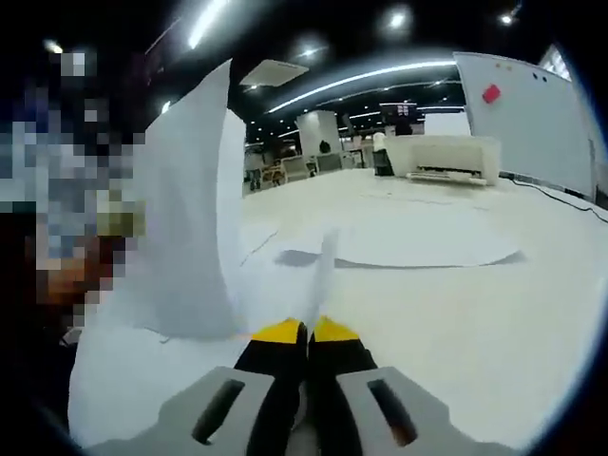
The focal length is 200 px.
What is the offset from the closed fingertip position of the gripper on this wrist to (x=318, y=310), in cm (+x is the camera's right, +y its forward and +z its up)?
(-0.1, 1.2, -0.3)

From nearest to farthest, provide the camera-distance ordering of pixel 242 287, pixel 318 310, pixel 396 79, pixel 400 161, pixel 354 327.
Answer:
1. pixel 354 327
2. pixel 318 310
3. pixel 242 287
4. pixel 400 161
5. pixel 396 79

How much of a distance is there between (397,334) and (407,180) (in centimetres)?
59.4

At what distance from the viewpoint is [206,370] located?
0.303ft

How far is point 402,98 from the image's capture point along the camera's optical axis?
401.7 centimetres

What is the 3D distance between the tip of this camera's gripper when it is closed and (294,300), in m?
0.03

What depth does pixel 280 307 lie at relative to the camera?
0.488ft

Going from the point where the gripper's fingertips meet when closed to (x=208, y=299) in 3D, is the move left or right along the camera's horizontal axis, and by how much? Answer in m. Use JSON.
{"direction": "left", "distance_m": 0.077}

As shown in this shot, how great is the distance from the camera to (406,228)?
247 millimetres

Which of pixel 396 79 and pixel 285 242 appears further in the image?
pixel 396 79

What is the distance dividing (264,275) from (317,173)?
10.291 feet

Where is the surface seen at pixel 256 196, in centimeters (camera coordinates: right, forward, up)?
(-17.5, 71.5, 12.8)

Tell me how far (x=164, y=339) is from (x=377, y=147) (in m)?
0.82

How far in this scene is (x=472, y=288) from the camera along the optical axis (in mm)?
115

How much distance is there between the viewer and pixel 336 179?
0.79 m

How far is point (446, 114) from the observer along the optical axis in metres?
0.63

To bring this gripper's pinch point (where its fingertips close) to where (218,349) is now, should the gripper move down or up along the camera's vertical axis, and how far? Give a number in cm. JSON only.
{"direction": "down", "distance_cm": 2.6}

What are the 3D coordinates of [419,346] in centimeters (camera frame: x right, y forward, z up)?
(6.8, 8.9, -6.8)

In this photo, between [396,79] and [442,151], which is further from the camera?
[396,79]

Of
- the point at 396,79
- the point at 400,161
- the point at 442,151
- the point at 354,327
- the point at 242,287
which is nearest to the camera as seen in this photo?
the point at 354,327

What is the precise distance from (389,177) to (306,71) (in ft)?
11.78

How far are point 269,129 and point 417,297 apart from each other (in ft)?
18.09

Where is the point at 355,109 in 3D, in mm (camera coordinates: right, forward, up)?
(1428, 4723, 3388)

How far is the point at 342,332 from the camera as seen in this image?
9.1cm

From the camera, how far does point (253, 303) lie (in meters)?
0.16

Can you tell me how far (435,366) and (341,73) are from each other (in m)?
4.55

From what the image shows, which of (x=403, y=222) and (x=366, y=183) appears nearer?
(x=403, y=222)
